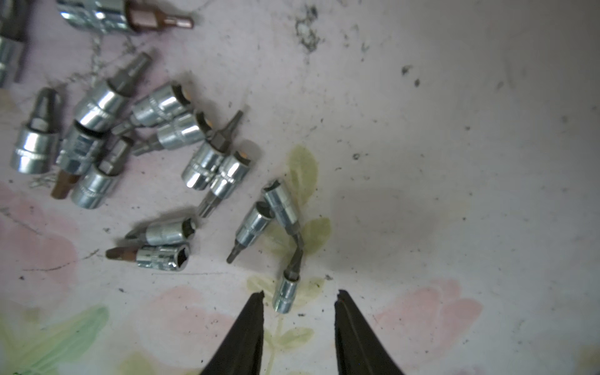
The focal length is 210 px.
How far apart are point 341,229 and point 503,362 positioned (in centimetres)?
13.7

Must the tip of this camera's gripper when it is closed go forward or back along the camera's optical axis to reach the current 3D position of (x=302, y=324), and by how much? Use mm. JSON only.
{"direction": "forward", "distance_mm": 27}

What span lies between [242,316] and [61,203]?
10.0 centimetres

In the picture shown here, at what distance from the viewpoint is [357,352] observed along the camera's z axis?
64 millimetres

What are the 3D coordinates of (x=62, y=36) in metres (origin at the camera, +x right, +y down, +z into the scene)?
(-0.086, -0.050, 0.077)

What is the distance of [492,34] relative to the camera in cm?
7.4

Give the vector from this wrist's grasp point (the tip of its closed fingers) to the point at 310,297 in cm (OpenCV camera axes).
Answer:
(0.6, 0.8, 2.0)

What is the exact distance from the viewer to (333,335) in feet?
0.407

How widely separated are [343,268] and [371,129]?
6.6 centimetres

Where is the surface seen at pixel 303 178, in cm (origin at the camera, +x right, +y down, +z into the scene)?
(0.3, -0.2, 9.3)

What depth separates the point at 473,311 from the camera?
0.381 feet

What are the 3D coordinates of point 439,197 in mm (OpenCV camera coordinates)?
(64, 6, 95)

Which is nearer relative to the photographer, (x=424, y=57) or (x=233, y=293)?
(x=424, y=57)

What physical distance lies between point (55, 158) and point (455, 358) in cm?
23.1

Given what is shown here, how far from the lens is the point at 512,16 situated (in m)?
0.073

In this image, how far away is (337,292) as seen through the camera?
4.46 inches

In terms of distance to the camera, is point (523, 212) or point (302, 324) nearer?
point (523, 212)

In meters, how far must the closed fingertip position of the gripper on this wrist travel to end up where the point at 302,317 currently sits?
0.033

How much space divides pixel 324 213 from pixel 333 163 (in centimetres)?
2.3

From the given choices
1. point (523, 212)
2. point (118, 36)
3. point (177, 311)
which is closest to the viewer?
point (118, 36)

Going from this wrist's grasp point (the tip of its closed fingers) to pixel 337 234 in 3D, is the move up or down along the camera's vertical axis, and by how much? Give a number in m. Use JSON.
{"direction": "up", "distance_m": 0.027}

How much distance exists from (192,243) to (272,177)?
0.052 m

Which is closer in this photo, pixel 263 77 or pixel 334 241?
pixel 263 77

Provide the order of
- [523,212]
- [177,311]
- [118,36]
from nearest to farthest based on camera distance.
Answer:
[118,36] → [523,212] → [177,311]

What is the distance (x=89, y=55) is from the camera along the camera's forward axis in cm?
7.9

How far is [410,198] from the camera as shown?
9.5 centimetres

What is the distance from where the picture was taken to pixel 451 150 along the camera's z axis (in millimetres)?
88
